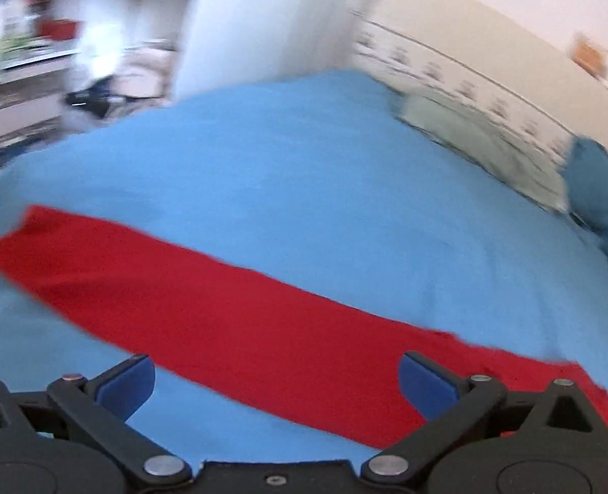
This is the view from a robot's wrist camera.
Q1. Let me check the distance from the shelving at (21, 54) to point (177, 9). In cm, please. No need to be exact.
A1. 41 centimetres

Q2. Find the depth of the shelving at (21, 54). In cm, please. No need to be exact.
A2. 64 centimetres

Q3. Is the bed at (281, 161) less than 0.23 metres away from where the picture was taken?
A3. no

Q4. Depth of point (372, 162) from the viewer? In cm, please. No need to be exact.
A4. 69 centimetres

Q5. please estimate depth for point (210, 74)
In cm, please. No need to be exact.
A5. 92 centimetres

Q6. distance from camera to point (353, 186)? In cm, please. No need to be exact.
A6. 57 centimetres

